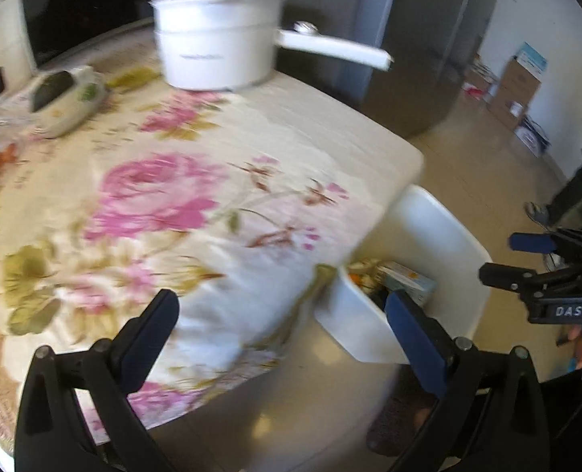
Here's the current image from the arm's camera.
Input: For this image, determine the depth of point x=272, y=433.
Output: Roughly 0.368 metres
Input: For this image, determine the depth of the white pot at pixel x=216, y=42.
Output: Roughly 0.264 metres
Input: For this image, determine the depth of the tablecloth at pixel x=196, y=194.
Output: Roughly 0.240 metres
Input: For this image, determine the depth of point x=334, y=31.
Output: Roughly 0.392 metres
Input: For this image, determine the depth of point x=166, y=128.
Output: Roughly 0.292 metres
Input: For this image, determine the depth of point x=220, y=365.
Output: Roughly 0.174 metres
